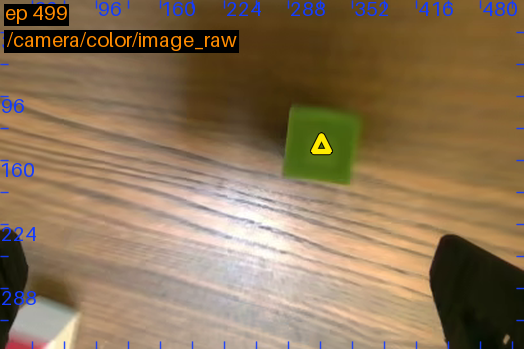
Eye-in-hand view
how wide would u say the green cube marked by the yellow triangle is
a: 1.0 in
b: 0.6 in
a: 1.0 in
